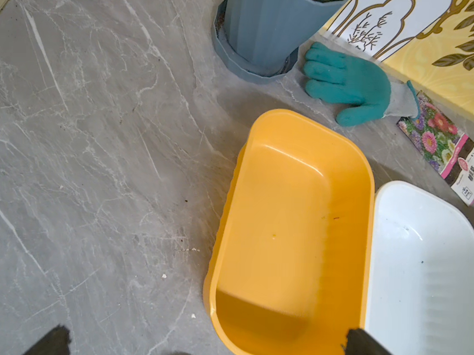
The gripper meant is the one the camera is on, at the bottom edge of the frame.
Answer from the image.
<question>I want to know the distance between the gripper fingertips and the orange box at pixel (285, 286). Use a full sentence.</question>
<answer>The distance from the fingertips to the orange box at pixel (285, 286) is 263 millimetres.</answer>
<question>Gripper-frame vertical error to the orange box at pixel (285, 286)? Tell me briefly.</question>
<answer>You'd move 161 millimetres down.</answer>
